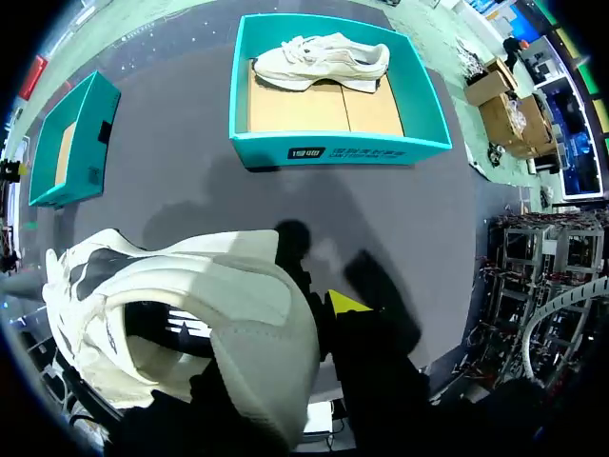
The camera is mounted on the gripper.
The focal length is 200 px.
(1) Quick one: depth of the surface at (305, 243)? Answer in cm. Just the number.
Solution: 38.1
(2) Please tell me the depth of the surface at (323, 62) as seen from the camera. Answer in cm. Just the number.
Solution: 29.5
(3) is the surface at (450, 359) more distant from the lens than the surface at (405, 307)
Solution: yes
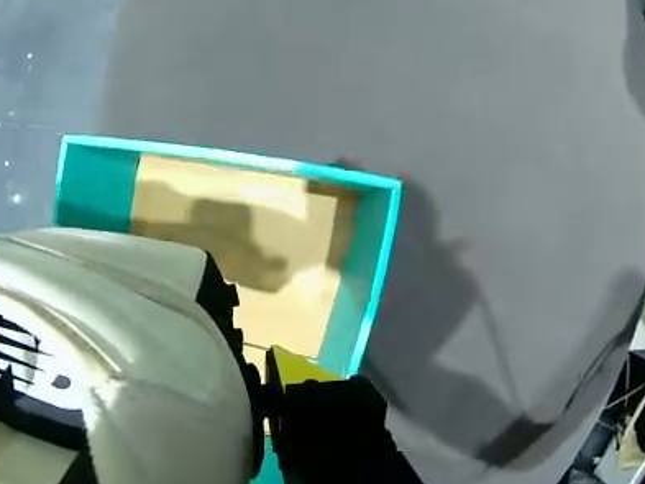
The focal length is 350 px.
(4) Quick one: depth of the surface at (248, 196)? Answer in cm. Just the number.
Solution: 38.8
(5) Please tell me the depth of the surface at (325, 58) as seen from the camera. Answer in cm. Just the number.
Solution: 37.3
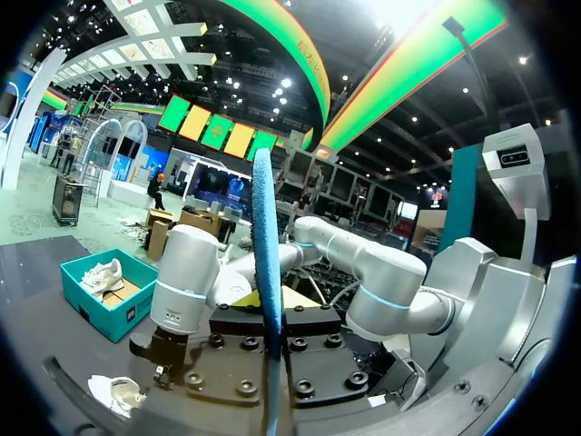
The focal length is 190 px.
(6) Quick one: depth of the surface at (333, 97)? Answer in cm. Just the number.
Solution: 482.0
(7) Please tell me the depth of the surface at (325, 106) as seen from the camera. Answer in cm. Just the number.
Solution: 453.1
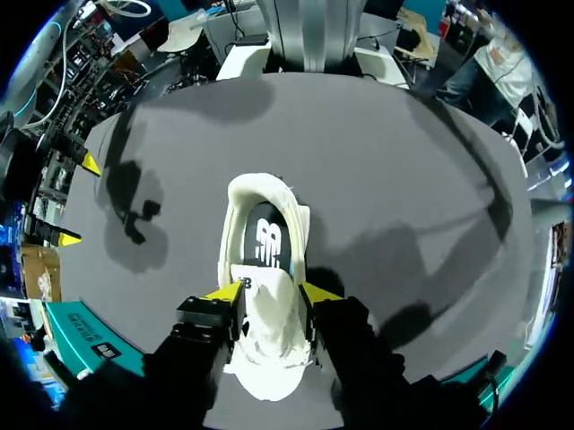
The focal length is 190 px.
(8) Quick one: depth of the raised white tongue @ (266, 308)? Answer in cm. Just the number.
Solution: 14.1
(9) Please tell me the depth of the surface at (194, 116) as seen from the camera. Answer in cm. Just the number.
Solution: 32.0
